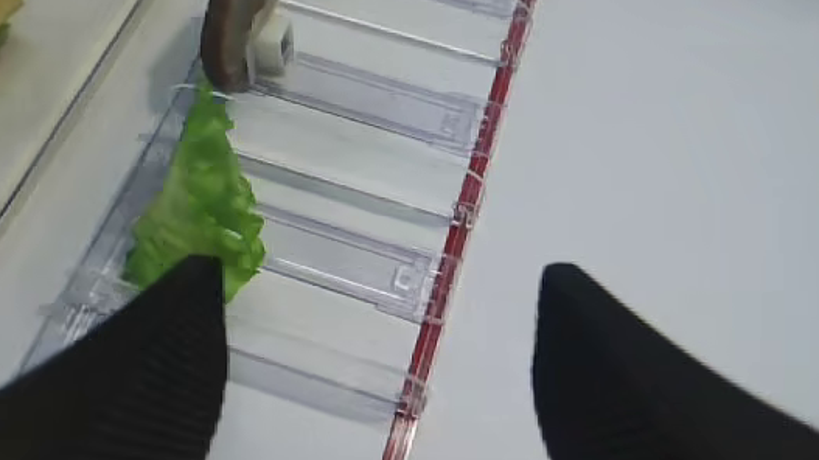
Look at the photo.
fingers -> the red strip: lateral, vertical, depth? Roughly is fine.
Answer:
Travel 1 centimeter right, 19 centimeters down and 19 centimeters forward.
